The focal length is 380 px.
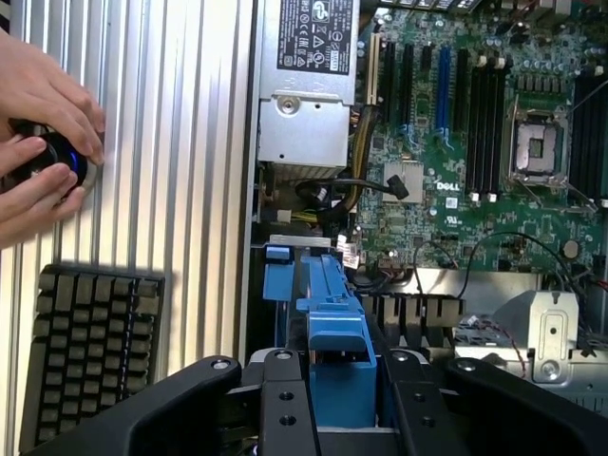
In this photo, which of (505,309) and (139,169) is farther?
(139,169)

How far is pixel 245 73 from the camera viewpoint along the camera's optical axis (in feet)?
1.41

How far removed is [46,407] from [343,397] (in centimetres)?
42.0

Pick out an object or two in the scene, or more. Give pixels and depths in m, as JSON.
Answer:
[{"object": "keyboard", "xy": [86, 351], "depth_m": 0.394}, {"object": "blue carrier", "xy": [338, 332], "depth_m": 0.116}]

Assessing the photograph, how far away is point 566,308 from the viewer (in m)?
0.35

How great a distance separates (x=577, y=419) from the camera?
0.259ft

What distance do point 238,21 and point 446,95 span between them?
9.96 inches

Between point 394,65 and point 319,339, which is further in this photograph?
point 394,65

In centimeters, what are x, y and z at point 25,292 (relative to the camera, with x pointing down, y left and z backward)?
(6.8, 31.6, -42.0)

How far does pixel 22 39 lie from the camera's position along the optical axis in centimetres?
41.5

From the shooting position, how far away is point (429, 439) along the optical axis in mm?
73

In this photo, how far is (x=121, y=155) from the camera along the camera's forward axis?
424mm

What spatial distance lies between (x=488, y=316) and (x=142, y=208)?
16.52 inches

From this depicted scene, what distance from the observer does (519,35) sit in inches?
16.67

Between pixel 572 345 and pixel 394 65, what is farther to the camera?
pixel 394 65

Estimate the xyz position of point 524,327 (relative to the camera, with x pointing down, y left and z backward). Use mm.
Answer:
(91, -212, -355)

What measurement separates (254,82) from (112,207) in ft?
0.85

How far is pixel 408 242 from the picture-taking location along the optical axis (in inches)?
16.71
